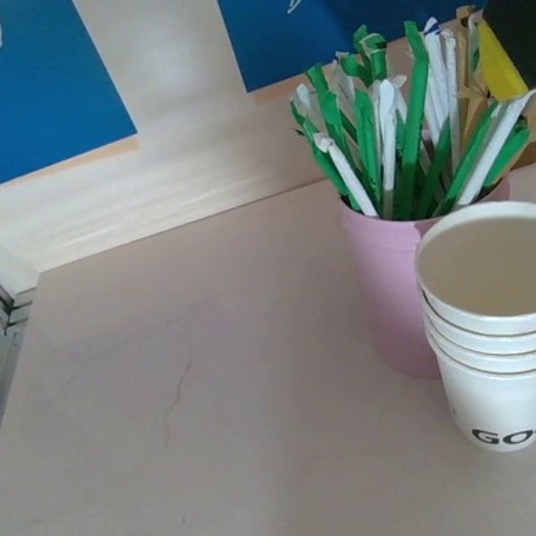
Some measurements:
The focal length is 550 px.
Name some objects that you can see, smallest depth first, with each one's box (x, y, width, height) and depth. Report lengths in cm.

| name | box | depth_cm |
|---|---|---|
| green straw | [484, 120, 46, 68] | 28.0 |
| green straw | [434, 102, 63, 114] | 28.9 |
| white straw | [315, 133, 62, 84] | 29.7 |
| white straw | [377, 80, 19, 140] | 30.0 |
| white straw | [442, 30, 19, 143] | 32.1 |
| green straw | [355, 90, 26, 119] | 32.2 |
| pink cup | [340, 180, 170, 199] | 34.3 |
| green straw | [416, 120, 36, 98] | 36.6 |
| green straw | [395, 21, 35, 199] | 37.6 |
| blue poster | [218, 0, 250, 93] | 53.0 |

